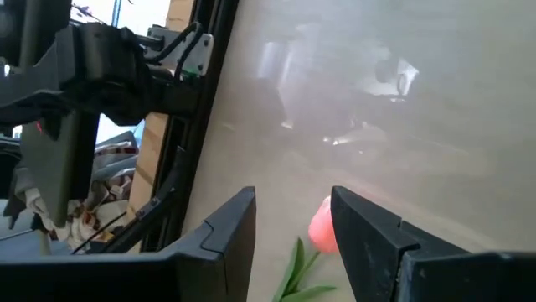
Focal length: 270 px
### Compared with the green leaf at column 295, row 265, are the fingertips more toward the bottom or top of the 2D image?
The fingertips are nearer the top of the 2D image than the green leaf at column 295, row 265.

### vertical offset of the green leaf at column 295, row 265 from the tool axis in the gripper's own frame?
The TCP, moving up or down in the gripper frame to center on the green leaf at column 295, row 265, needs to go 13.2 centimeters down.

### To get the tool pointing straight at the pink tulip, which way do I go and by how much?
The offset is 2.7 centimeters to the right and 7.5 centimeters down.

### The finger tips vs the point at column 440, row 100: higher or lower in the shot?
The finger tips are lower in the shot.

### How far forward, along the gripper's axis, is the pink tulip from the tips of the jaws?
Still 8.4 centimeters.

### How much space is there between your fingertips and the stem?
I estimate 18.1 centimeters.

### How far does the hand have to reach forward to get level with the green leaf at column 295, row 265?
About 10.2 centimeters along the axis.

